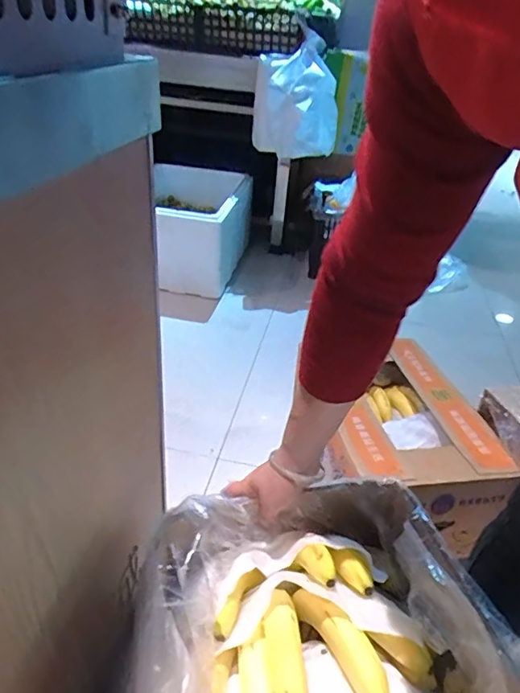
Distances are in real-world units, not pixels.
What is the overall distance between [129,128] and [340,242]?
0.646 feet

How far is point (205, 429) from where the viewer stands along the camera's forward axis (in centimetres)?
130.5

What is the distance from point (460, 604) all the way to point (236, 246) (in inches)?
73.49

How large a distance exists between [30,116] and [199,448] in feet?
3.421

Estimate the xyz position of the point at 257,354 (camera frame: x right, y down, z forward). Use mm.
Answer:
(-9, 28, 1652)

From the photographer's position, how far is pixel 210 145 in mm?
1876

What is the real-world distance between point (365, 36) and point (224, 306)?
4.249 ft

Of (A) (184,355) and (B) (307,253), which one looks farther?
(B) (307,253)

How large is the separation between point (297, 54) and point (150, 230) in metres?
1.434

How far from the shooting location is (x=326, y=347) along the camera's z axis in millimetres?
455

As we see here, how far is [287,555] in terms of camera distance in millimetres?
570

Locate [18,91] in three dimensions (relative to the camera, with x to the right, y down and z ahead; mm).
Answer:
(-119, -125, 245)

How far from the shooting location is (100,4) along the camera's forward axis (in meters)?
0.357

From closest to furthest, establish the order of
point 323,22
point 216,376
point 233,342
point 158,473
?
point 158,473
point 216,376
point 233,342
point 323,22

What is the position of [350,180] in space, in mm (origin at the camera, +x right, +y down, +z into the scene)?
(364, -667, 2007)

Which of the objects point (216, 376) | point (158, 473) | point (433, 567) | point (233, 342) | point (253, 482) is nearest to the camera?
point (433, 567)

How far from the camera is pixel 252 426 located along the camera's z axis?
1.374m

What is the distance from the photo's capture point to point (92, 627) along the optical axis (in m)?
0.548

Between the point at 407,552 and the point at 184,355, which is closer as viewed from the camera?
the point at 407,552

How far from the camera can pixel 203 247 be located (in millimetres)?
2095

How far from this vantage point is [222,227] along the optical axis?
80.99 inches

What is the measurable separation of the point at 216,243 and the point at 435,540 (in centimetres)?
180.7

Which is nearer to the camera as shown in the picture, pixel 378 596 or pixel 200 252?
pixel 378 596
